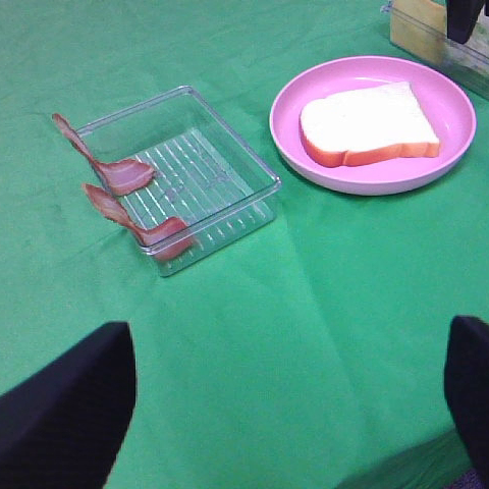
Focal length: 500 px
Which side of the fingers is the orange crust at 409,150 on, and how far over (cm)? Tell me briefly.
12.8 cm to the right, roughly.
